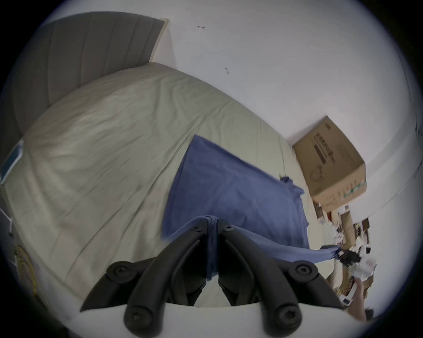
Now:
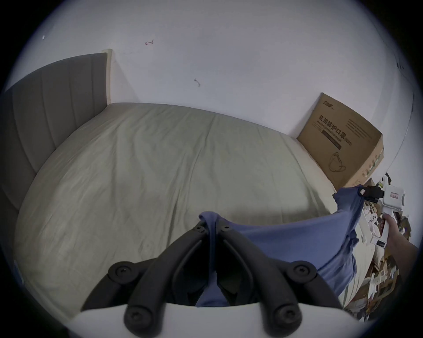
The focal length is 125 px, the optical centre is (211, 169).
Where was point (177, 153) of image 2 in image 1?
[199, 109]
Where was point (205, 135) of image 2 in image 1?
[219, 108]
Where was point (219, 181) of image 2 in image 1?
[220, 133]
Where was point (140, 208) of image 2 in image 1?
[169, 124]
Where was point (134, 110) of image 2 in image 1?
[172, 73]
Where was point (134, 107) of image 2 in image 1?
[172, 71]
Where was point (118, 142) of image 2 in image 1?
[159, 88]
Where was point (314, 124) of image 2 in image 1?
[310, 138]
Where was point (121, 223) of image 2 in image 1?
[155, 127]
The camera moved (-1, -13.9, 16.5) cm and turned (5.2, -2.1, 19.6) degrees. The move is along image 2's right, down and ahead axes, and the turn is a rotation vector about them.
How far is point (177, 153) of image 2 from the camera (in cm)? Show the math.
In image 1: (199, 109)
Lens distortion: too large to triangulate
Depth by eye ≈ 37.1 cm
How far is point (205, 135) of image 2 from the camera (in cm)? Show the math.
In image 1: (219, 108)
Lens distortion: too large to triangulate
Depth by eye ≈ 48.7 cm
